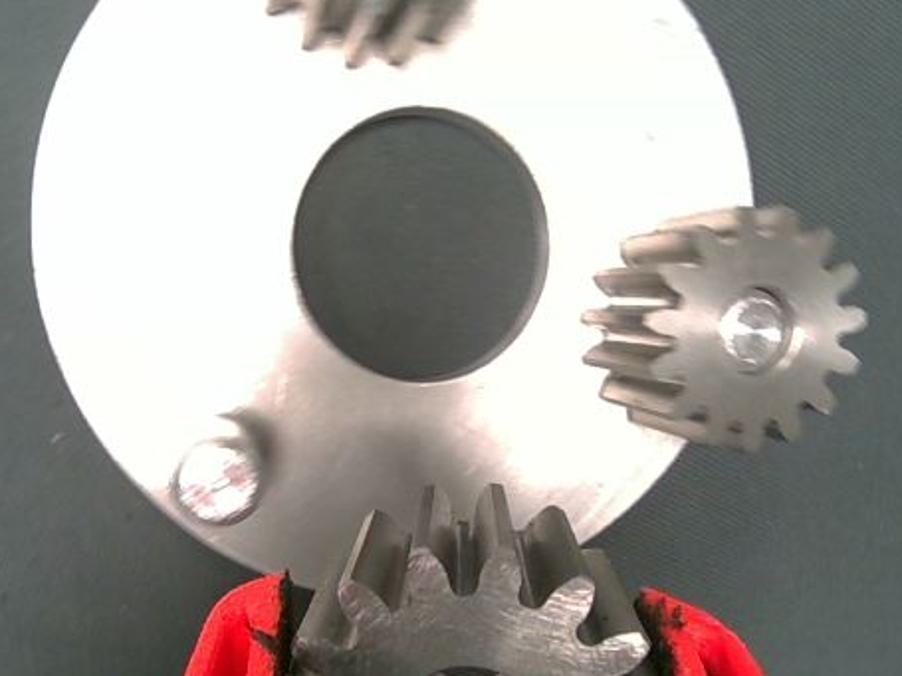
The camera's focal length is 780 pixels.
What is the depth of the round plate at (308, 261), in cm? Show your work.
Real size ≈ 11.2 cm
Edges: (34, 261), (617, 261)
Size in the image = 617 - 34 = 583 px
Distance from the camera = focal length × real size / size in the image = 780 × 11.2 / 583 = 15.0 cm
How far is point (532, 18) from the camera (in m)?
0.146
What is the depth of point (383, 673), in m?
0.079
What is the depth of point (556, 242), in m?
0.155
